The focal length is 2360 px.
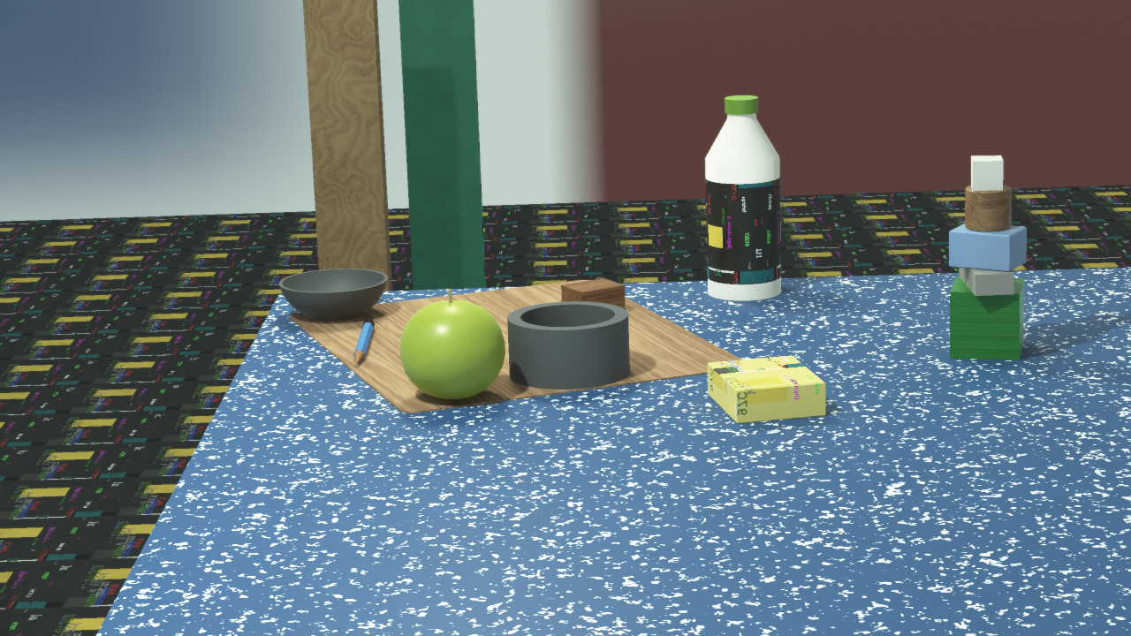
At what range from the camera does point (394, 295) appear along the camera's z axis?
2201mm

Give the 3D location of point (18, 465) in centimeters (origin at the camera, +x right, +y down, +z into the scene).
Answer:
(-100.1, 26.9, 431.8)

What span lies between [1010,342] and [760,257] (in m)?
0.301

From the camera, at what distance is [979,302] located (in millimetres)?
1897

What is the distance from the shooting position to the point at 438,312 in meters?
1.815

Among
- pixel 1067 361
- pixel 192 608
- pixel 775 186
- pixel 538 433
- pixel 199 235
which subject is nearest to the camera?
pixel 192 608

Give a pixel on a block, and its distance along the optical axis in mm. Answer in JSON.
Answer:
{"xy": [987, 173], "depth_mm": 1888}

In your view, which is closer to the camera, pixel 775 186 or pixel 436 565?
pixel 436 565

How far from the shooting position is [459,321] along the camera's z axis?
1806 mm

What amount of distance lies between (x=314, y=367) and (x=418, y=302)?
0.230 metres

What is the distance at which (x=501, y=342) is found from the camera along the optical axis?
1.827m

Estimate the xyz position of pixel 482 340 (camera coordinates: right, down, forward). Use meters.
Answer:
(-0.064, 0.017, 1.807)

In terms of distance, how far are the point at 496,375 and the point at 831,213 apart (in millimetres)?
4567

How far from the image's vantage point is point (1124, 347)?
1929 millimetres

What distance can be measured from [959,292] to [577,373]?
1.041ft

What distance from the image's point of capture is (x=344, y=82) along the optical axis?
3.787 m

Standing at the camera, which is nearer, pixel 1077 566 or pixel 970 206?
pixel 1077 566

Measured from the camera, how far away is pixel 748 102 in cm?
211.0
